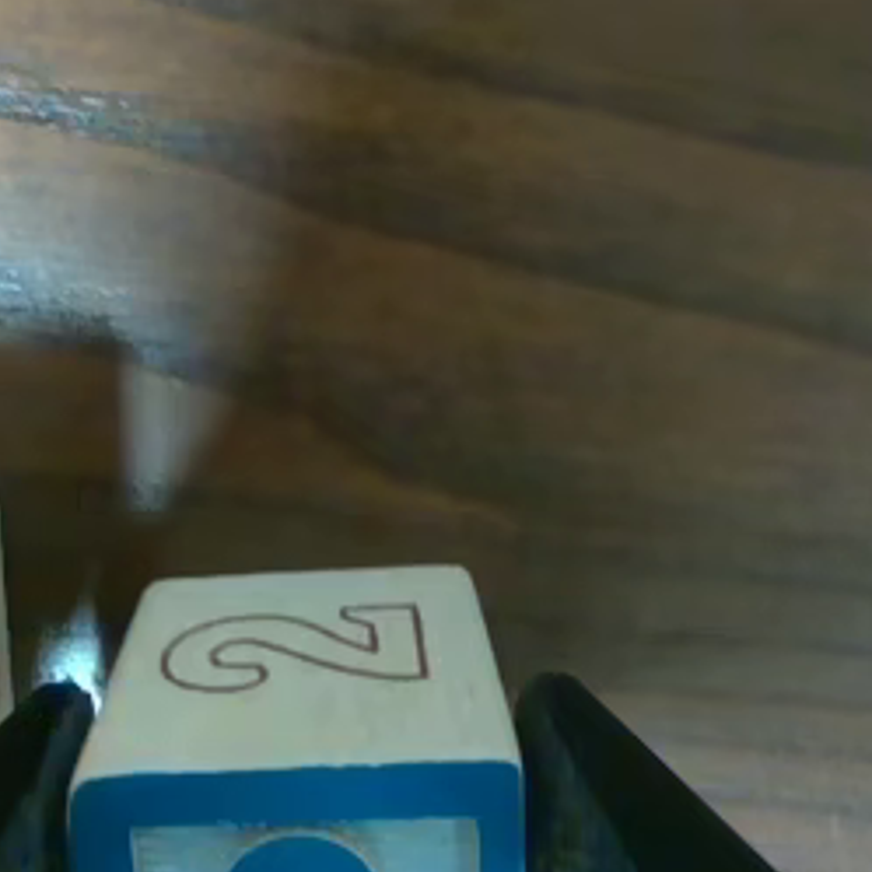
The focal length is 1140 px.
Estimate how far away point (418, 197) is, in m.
0.094
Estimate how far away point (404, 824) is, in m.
0.075
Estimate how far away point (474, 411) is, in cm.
9.8
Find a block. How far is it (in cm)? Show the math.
Location: (295, 800)
Edges: (78, 777), (520, 777)
Size in the image = 520 − 78 = 442 px
Real size ≈ 2.9 cm
Distance = focal length × real size / size in the image = 1140 × 2.9 / 442 = 7.5 cm
